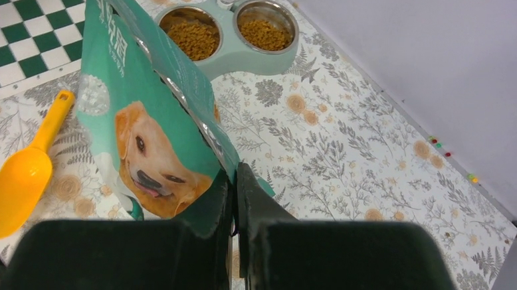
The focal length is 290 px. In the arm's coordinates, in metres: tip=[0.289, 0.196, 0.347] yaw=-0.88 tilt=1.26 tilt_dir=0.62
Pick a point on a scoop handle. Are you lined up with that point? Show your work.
Scoop handle: at (50, 127)
Going straight down, the gripper lands at: (192, 222)
Offset right in the picture ~ -0.222 m
Offset up in the picture ~ 0.130 m
Picture right, in the arm's axes = (cos(yaw), sin(yaw)) = (cos(-0.88), sin(-0.88)) = (0.637, -0.771)
Picture up, in the arm's axes = (-sin(yaw), cos(yaw)) = (0.771, 0.637)
Move = offset right * picture right + offset up * picture up = -0.222 * (0.637, -0.771) + 0.130 * (0.771, 0.637) = (-0.041, 0.254) m
New position = tip + move = (0.289, 0.196) + (-0.041, 0.254) = (0.248, 0.450) m
Length of the move = sqrt((-0.041)**2 + 0.254**2) = 0.257 m
Lined up (within 0.02 m)? 0.257 >= 0.02, so no
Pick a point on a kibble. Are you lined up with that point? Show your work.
Kibble: at (195, 36)
Going straight down, the gripper lands at: (192, 222)
Offset right in the picture ~ -0.016 m
Offset up in the picture ~ 0.330 m
Picture right, in the arm's axes = (cos(yaw), sin(yaw)) = (cos(-0.88), sin(-0.88)) = (0.637, -0.771)
Picture up, in the arm's axes = (-sin(yaw), cos(yaw)) = (0.771, 0.637)
Move = offset right * picture right + offset up * picture up = -0.016 * (0.637, -0.771) + 0.330 * (0.771, 0.637) = (0.244, 0.223) m
New position = tip + move = (0.289, 0.196) + (0.244, 0.223) = (0.533, 0.419) m
Length of the move = sqrt(0.244**2 + 0.223**2) = 0.331 m
Lined up (within 0.02 m)? 0.331 >= 0.02, so no
